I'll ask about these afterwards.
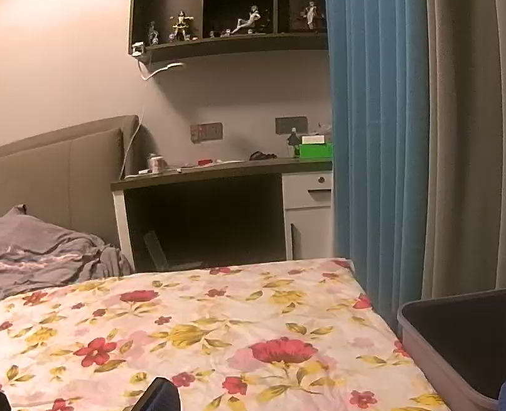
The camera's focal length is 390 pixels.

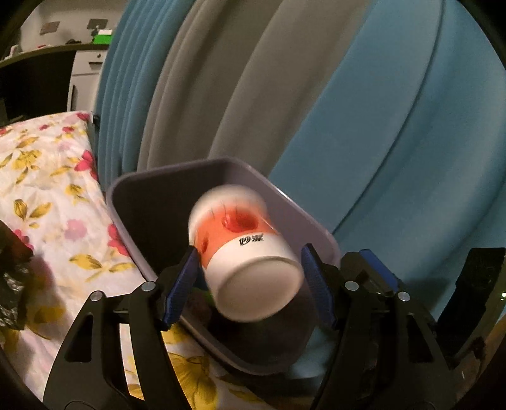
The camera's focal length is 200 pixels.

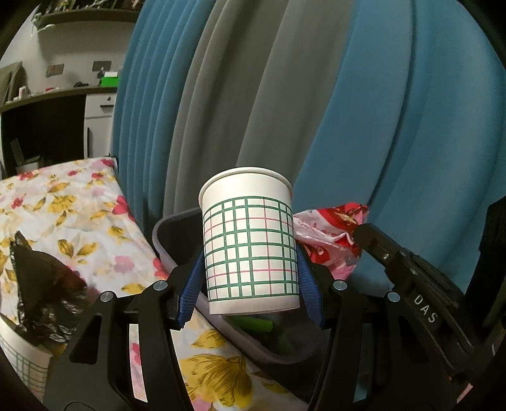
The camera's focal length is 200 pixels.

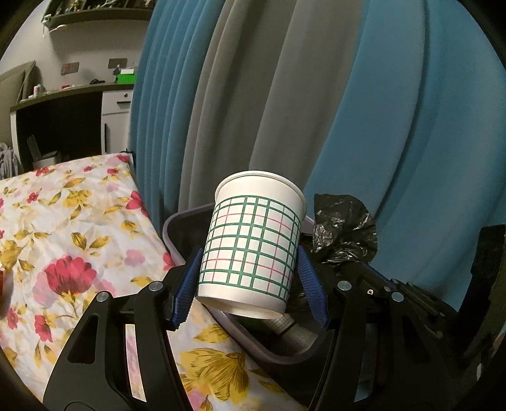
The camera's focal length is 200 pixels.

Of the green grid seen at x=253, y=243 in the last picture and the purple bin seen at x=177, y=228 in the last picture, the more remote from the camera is the purple bin.
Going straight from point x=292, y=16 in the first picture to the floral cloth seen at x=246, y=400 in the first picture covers 1.9 meters.
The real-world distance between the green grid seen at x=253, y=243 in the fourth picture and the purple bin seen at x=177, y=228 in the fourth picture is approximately 0.2 meters.
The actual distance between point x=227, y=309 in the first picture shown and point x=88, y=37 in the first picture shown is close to 2.1 meters.
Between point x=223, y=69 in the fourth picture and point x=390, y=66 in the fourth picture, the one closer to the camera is point x=390, y=66 in the fourth picture.
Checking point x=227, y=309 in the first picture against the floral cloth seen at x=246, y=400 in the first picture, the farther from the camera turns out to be point x=227, y=309 in the first picture.
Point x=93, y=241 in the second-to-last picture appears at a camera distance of 0.2 meters.
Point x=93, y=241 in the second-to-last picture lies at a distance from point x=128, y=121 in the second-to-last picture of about 0.7 meters.
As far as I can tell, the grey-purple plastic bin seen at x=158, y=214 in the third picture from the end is 0.2 meters from the camera.
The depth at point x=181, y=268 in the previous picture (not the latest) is 0.1 meters.
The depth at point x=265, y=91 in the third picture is 0.3 meters.
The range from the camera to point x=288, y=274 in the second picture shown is 0.1 meters.
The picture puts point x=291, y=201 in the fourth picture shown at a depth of 0.1 meters.
